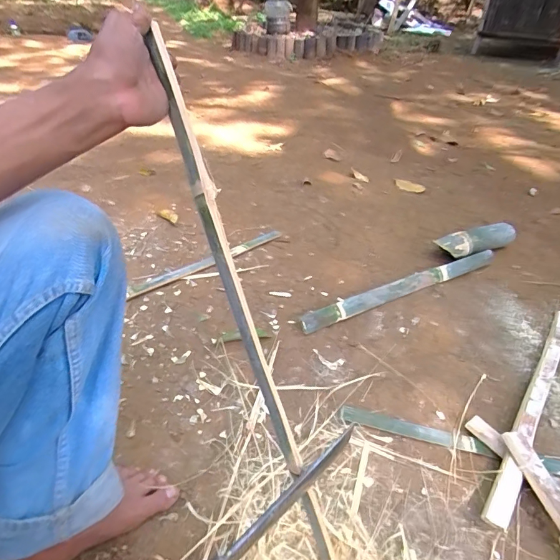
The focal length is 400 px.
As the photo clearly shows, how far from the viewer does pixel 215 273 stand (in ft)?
3.333

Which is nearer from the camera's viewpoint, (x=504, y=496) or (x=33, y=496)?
(x=33, y=496)

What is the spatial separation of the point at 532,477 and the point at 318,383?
14.50 inches

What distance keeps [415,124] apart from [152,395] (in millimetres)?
2153

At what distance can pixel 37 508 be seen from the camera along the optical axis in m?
0.433

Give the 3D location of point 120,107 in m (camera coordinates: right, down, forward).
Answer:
(-0.141, -0.152, 0.351)

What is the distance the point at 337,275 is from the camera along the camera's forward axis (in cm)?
108.9

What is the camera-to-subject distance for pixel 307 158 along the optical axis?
1833 mm

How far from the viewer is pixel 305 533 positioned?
549 mm

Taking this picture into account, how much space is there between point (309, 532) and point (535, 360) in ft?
2.101

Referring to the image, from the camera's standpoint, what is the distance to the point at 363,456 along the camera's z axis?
0.658 m

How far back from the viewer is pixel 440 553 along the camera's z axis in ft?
1.759

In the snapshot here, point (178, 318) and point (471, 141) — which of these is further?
point (471, 141)

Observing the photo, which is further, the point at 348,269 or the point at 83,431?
the point at 348,269

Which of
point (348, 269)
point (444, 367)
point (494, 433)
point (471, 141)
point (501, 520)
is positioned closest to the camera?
point (501, 520)

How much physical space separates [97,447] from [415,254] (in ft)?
3.269

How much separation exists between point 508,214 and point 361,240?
2.015 ft

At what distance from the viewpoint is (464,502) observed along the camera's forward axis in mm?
613

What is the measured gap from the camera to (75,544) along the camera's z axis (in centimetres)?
48.4

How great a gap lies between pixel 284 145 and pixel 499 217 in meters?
1.012

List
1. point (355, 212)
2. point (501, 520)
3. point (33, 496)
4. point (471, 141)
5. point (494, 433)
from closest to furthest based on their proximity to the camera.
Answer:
point (33, 496) → point (501, 520) → point (494, 433) → point (355, 212) → point (471, 141)

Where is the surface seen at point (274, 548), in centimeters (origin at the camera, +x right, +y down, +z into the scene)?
(-0.7, 36.0, 53.2)

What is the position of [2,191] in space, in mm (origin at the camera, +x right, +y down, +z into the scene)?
(-238, -76, 341)
